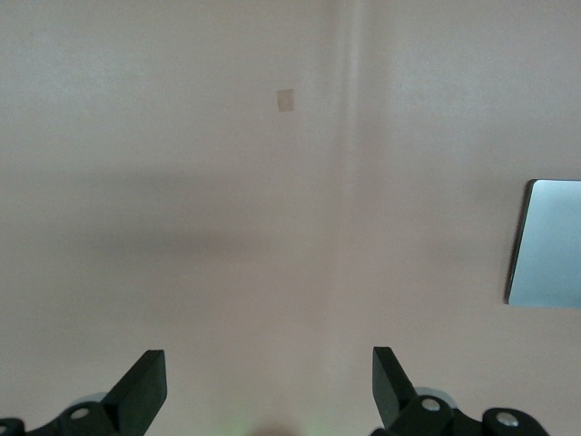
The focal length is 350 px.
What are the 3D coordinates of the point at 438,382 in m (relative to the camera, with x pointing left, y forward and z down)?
(-0.259, 0.625, 0.288)

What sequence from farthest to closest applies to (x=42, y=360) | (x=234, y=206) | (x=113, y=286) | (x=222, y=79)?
(x=42, y=360) > (x=113, y=286) > (x=234, y=206) > (x=222, y=79)

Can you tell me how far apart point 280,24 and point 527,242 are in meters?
0.495

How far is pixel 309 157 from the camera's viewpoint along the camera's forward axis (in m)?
0.515

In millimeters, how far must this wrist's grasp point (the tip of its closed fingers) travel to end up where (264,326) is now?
444

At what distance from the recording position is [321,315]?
585 millimetres

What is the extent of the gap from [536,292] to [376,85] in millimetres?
429

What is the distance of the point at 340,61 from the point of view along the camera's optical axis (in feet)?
1.574

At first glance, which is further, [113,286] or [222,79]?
[113,286]

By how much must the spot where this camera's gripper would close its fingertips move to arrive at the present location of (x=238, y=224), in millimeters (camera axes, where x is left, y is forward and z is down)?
(74, 379, -58)

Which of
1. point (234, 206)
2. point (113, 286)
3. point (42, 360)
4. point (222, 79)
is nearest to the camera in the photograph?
point (222, 79)

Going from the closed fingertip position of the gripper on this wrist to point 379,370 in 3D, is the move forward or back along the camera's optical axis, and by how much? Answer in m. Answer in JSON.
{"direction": "back", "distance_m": 0.026}

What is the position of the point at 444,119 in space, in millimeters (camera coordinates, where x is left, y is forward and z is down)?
(-216, 500, -146)

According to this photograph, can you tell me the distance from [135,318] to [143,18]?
45.6cm

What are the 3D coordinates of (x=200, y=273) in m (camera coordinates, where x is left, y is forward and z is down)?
(0.150, 0.566, 0.083)

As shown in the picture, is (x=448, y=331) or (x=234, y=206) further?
(x=448, y=331)

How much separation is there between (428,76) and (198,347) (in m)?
0.558

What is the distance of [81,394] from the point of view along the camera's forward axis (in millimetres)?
635

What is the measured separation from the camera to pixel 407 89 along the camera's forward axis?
48.9cm

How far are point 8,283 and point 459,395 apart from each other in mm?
800

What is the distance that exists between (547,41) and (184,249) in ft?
1.954

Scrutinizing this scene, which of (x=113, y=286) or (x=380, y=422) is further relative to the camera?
(x=380, y=422)

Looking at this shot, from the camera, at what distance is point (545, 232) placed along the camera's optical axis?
0.546 metres

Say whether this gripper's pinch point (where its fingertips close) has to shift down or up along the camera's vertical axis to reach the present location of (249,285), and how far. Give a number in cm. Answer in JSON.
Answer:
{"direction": "down", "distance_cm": 4.1}

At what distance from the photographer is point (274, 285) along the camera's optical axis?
1.872 feet

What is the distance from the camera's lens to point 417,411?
0.101m

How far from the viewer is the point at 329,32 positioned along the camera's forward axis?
47.0 cm
